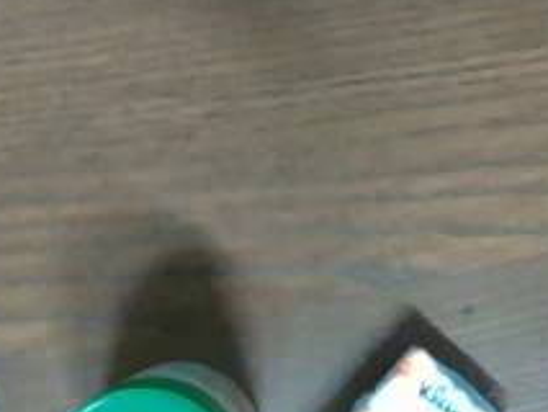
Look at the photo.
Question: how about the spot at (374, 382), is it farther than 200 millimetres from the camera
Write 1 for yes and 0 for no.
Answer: 1

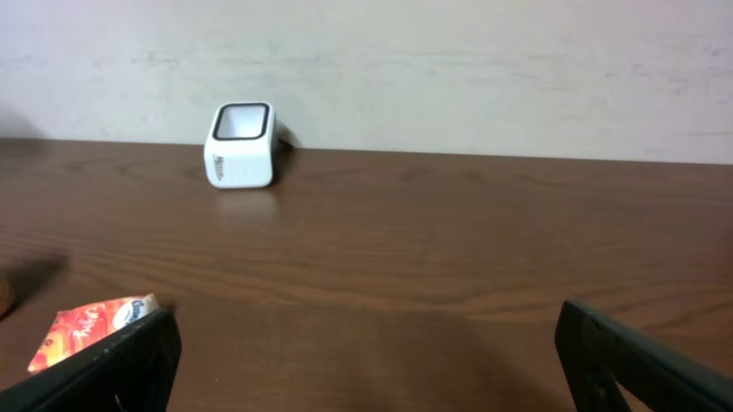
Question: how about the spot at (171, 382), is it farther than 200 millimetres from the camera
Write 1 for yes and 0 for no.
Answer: 0

